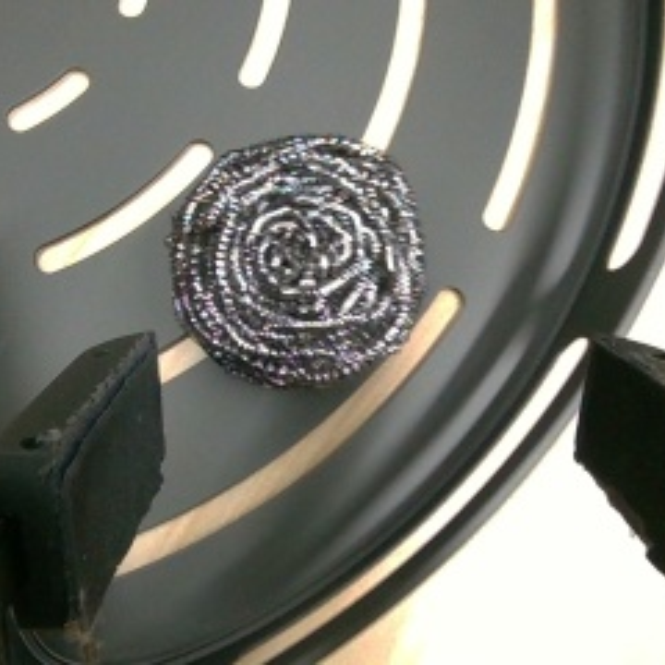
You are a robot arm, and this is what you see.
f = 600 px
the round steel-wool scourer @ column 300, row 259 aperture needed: 0.05 m
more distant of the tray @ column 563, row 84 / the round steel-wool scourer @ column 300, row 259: The tray
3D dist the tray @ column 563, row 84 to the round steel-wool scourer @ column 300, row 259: 0.11 m
